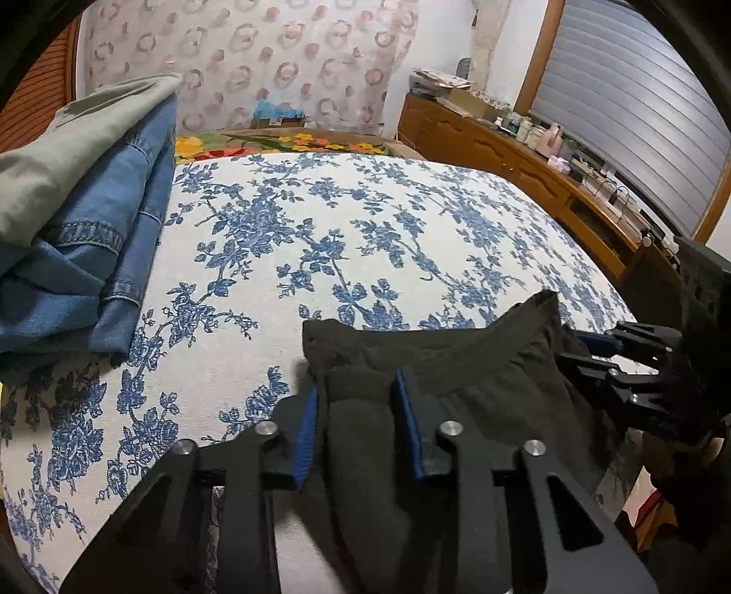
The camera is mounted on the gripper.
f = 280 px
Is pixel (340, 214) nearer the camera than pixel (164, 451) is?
No

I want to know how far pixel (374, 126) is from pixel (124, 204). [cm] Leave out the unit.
209.1

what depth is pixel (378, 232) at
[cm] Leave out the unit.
21.1

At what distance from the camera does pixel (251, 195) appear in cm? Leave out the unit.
21.1

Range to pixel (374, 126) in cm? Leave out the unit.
175.5

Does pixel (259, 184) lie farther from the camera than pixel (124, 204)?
Yes

